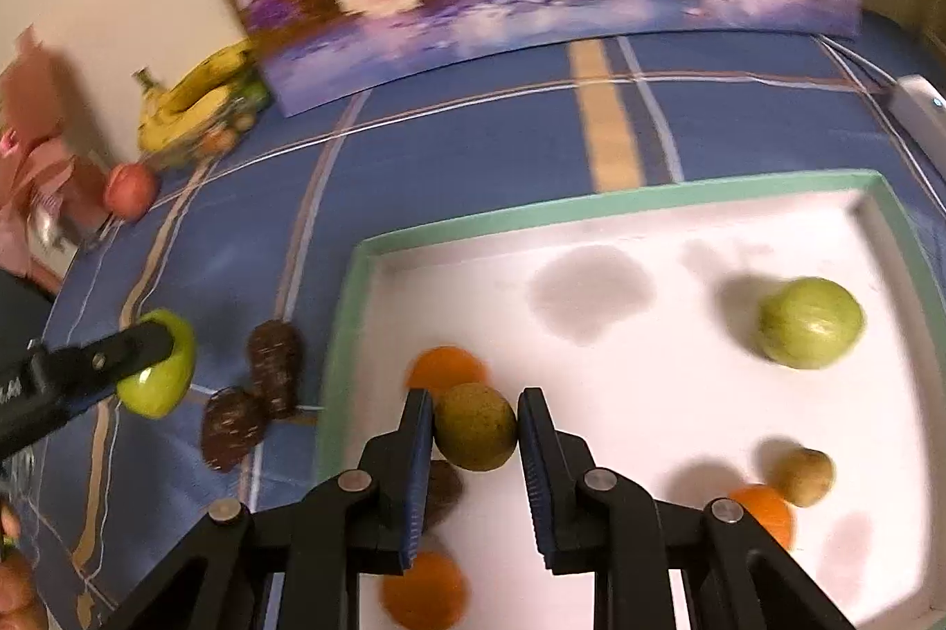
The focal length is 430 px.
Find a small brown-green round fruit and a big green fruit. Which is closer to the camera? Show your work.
Small brown-green round fruit: at (474, 420), depth: about 10.9 cm
Big green fruit: at (151, 392), depth: about 13.6 cm
Comparison: 10.9 < 13.6
Answer: small brown-green round fruit
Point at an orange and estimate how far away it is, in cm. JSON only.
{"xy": [428, 598], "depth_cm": 12.8}
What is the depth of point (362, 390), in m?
0.203
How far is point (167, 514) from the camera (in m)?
0.210
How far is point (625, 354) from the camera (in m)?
0.178
